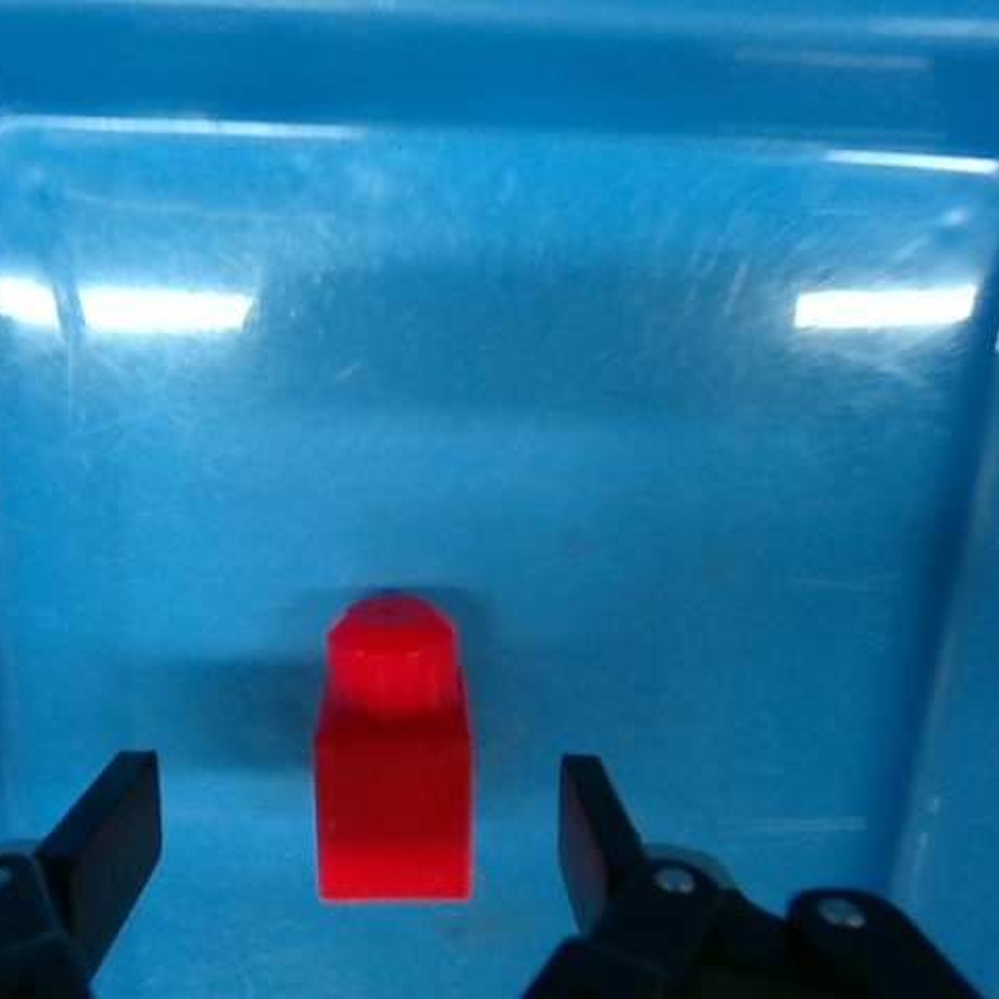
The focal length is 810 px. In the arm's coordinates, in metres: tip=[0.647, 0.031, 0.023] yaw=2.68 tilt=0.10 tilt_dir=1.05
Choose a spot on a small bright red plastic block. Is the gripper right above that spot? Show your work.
Small bright red plastic block: at (394, 764)
Where the gripper would land: (357, 813)
Offset right in the image ≈ 0.008 m
Offset up in the image ≈ 0.016 m
Image right, in the arm's axes = (cos(yaw), sin(yaw)) = (cos(2.68), sin(2.68)) = (-0.895, 0.445)
Image up, in the arm's axes = (-sin(yaw), cos(yaw)) = (-0.445, -0.895)
Move = offset right × image right + offset up × image up = 0.008 × (-0.895, 0.445) + 0.016 × (-0.445, -0.895) = (-0.014, -0.011) m
New position = tip + move = (0.647, 0.031) + (-0.014, -0.011) = (0.633, 0.020) m
Distance to move = √((-0.014)² + (-0.011)²) = 0.018 m
Lined up (within 0.02 m)? 0.018 < 0.02, so yes
